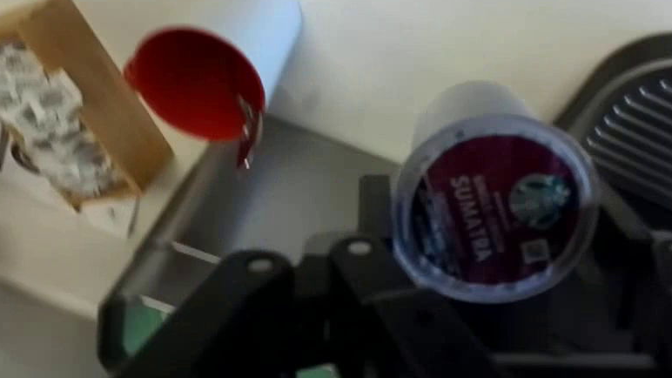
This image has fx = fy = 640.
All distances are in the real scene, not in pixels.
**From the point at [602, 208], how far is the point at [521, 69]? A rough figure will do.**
35 centimetres

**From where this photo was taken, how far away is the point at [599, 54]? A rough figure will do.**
45 centimetres

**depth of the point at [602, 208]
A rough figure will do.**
14 centimetres

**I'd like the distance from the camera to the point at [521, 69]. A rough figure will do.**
47 centimetres

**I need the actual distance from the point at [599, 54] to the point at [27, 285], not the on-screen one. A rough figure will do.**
56 centimetres

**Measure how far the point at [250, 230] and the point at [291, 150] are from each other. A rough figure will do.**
10 centimetres

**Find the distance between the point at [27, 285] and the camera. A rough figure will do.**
64 centimetres

